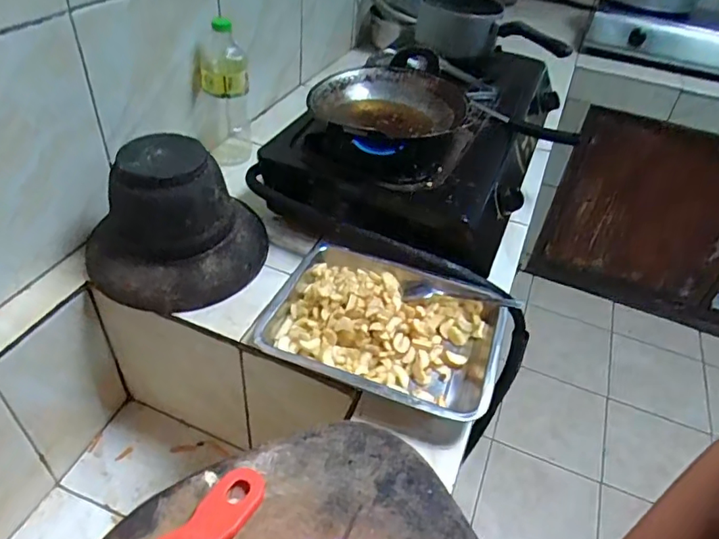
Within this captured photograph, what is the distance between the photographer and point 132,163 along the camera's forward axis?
24.43 inches

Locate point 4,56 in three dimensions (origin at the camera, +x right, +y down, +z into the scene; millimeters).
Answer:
(-383, -230, 564)

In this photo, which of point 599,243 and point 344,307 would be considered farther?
point 599,243

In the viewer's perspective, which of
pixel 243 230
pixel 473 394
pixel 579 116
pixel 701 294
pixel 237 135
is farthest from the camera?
pixel 701 294

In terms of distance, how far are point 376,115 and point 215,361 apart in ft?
1.458

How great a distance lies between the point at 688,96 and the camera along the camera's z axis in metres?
1.468

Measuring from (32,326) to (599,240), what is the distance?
170.8 centimetres

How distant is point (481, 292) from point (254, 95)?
30.14 inches

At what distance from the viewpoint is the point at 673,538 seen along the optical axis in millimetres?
349

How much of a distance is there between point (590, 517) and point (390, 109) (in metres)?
1.134

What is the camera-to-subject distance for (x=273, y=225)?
81.6 cm

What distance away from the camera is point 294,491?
0.471 meters

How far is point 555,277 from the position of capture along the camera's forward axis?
1900mm

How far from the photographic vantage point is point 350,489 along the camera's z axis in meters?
0.477

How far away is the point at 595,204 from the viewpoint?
69.44 inches

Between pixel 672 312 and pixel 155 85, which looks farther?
pixel 672 312

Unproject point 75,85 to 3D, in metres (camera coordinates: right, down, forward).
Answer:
(-0.359, -0.233, 0.661)

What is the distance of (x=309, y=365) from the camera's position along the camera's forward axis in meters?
0.591

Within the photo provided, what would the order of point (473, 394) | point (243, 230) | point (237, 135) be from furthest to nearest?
point (237, 135) > point (243, 230) > point (473, 394)

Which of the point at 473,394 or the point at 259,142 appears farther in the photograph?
the point at 259,142

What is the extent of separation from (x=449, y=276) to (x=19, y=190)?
554 mm

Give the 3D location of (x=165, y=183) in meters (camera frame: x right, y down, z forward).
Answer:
(-0.227, -0.100, 0.613)

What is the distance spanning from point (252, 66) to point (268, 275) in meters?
0.565
